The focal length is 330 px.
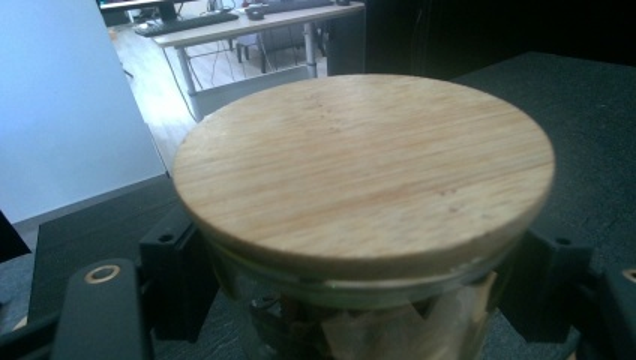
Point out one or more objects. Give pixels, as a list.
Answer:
- jar (360,330)

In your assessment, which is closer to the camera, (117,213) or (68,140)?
(117,213)

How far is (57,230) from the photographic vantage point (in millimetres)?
176

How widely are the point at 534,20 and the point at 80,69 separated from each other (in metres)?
1.673

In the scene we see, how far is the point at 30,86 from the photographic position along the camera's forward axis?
1.231m

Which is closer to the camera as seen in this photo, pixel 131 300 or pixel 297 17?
pixel 131 300

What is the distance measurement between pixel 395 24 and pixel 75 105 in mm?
1405

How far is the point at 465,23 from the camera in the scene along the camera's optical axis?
4.156 ft

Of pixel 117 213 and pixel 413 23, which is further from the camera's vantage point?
pixel 413 23

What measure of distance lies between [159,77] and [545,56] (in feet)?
12.075

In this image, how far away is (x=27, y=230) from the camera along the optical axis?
4.689ft

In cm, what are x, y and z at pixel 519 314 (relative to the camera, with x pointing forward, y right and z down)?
(7.4, 4.6, 3.1)

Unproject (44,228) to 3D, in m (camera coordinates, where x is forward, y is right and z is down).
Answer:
(0.177, -0.150, 0.027)

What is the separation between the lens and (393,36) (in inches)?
58.11

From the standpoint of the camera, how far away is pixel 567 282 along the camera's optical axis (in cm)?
6.6

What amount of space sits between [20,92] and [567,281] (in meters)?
1.688

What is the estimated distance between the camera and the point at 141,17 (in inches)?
60.23

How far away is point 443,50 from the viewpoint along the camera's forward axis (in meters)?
1.404
